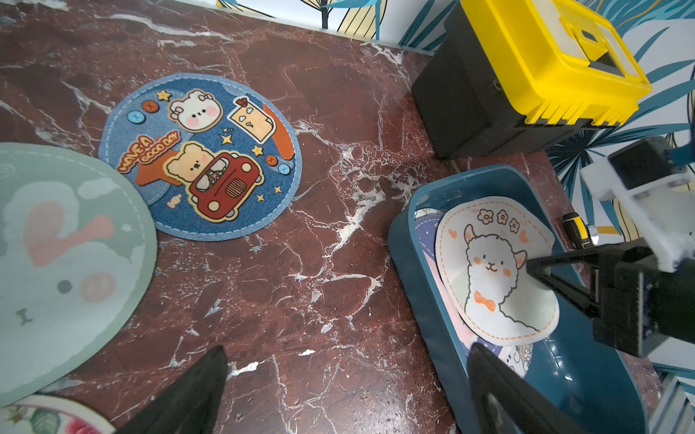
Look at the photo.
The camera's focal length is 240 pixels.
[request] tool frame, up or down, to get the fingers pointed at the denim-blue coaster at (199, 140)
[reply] Move up.
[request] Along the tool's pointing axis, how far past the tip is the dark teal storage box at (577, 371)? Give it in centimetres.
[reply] Roughly 15.3 centimetres ahead of the tips.
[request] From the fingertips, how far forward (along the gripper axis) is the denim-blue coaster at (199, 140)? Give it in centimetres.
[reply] Something like 19.5 centimetres.
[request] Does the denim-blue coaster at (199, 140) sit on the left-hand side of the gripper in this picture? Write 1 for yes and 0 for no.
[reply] 1
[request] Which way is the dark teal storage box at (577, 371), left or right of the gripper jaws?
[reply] Pretty sure it's right.
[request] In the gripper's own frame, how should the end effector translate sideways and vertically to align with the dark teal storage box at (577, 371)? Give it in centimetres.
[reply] You'd move 33.1 centimetres right and 25.6 centimetres down.
